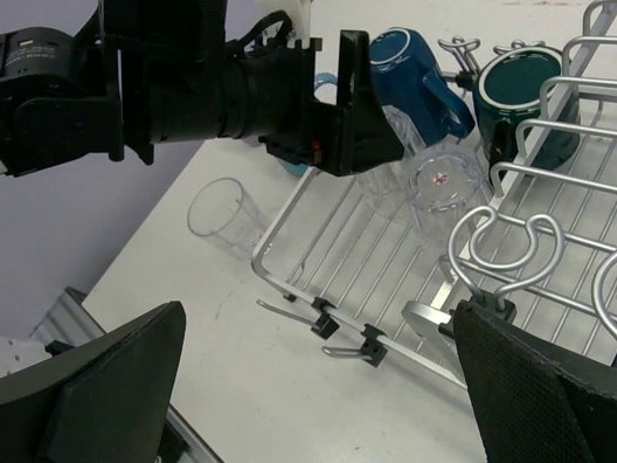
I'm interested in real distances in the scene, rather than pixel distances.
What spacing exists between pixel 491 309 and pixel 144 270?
0.603m

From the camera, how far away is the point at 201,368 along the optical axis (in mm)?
559

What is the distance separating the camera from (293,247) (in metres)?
0.587

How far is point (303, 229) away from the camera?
1.950 feet

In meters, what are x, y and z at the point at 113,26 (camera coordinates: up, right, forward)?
(0.110, -0.104, 0.250)

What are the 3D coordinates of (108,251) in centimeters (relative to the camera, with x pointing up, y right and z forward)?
(-3.5, -34.0, 78.5)

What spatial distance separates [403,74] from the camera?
0.432 metres

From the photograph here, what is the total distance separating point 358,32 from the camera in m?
0.309

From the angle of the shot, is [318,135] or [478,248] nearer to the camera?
[478,248]

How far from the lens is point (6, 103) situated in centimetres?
24.7

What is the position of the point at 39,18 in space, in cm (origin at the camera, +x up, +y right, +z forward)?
(27.7, -35.0, 60.9)

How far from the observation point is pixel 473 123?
455 millimetres

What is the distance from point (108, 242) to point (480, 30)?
25.97 inches

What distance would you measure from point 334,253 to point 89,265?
1.487ft

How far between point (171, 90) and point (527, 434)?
26.4 centimetres

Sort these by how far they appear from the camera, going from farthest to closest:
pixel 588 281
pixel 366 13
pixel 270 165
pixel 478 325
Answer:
pixel 366 13 → pixel 270 165 → pixel 588 281 → pixel 478 325

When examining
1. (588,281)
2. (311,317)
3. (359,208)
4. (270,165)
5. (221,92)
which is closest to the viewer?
(221,92)

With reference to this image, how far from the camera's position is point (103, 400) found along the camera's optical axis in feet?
0.308

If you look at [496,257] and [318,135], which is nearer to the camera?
[318,135]

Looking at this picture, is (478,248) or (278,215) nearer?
(478,248)

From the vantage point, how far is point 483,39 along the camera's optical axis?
2.008 feet

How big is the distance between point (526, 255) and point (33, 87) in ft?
0.852

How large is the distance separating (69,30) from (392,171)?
1.656 ft
